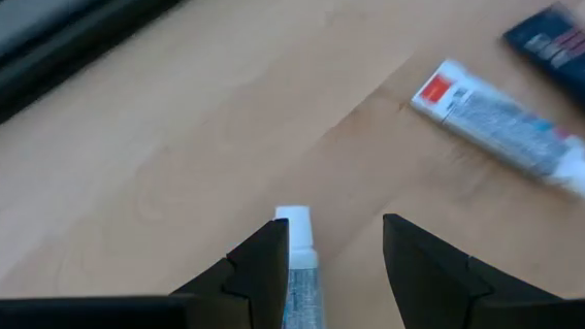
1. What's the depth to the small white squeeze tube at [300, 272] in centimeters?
13.7 cm
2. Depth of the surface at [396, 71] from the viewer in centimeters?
19.0 cm
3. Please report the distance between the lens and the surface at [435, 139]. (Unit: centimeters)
17.9 cm
